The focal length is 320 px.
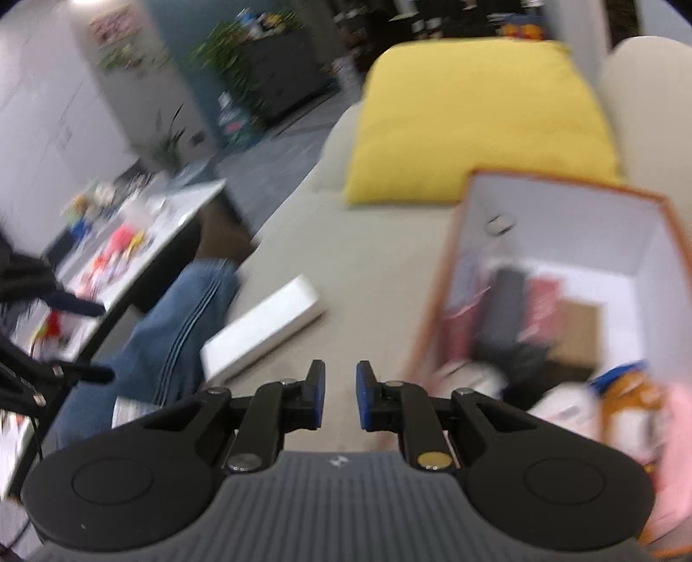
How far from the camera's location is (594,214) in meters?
0.239

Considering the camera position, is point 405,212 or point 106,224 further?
point 106,224

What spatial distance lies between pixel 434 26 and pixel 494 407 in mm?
3183

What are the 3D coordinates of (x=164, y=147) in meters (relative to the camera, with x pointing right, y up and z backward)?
(-1.407, 1.137, -2.066)

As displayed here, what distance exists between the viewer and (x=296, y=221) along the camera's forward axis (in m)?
0.583

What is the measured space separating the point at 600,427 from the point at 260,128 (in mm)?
3253

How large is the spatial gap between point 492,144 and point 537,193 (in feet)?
0.478

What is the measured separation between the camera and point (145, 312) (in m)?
0.741

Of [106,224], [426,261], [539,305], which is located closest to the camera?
[539,305]

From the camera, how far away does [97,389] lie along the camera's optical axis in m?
0.278

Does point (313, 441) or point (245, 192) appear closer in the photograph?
point (313, 441)

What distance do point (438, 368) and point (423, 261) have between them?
0.203 metres

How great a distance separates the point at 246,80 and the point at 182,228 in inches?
100.97

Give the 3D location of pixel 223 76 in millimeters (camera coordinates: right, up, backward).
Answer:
(-1159, 2062, -2426)

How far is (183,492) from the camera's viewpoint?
43 millimetres

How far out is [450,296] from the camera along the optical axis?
20.2 centimetres

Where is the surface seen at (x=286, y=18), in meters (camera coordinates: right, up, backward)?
(-0.683, 3.232, -2.750)

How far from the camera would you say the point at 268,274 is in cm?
48.5

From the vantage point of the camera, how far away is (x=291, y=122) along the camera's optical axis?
279.5 cm

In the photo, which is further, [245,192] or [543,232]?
[245,192]

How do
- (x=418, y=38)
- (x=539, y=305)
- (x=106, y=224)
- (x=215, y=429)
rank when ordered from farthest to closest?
(x=418, y=38)
(x=106, y=224)
(x=539, y=305)
(x=215, y=429)

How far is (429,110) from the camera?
0.418 m

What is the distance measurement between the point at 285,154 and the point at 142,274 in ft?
5.615
